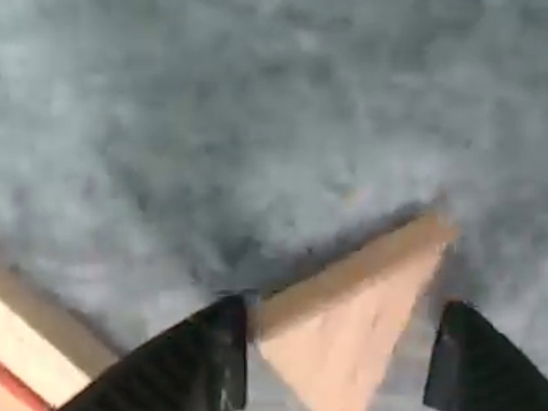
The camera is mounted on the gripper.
From where the picture was taken, the spot at pixel 97,29 is about 10 cm away.
The spot at pixel 534,267 has a depth from the camera of 13 cm.
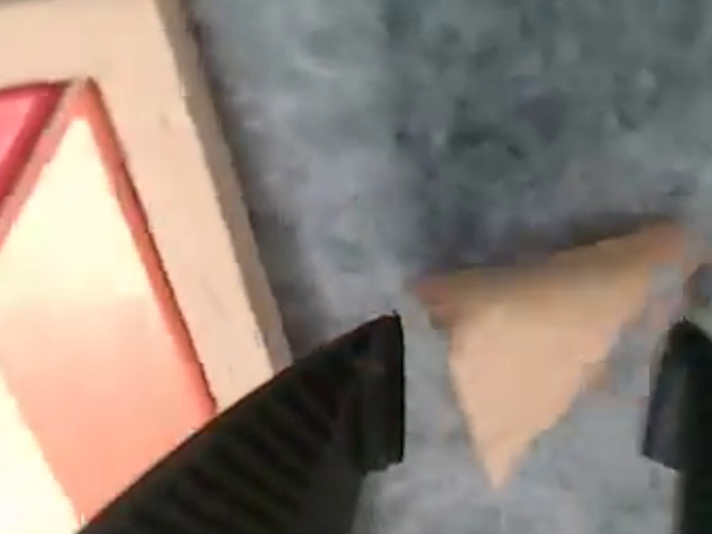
From where the picture was taken, the spot at pixel 706,1 is about 11 cm away.
The spot at pixel 487,276 has a depth from the camera of 13 cm.
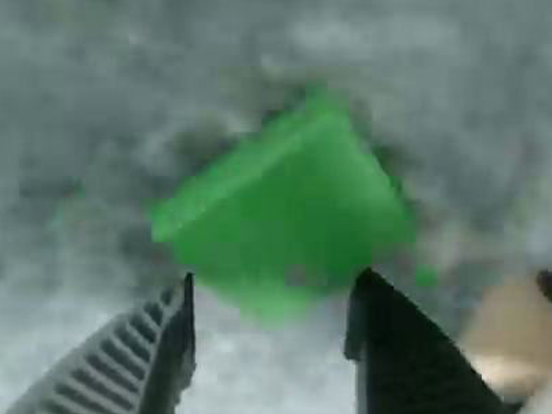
From where the picture was taken, the spot at pixel 230,209 is about 11 cm away.
The spot at pixel 147,213 has a depth from the camera of 11 cm.
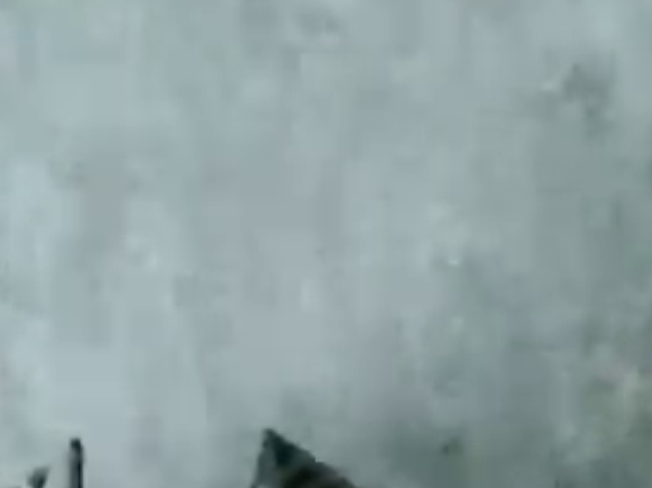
From where the picture was taken, the spot at pixel 20,465 is about 16 cm away.
The spot at pixel 563,235 has a depth from the camera of 17 cm.
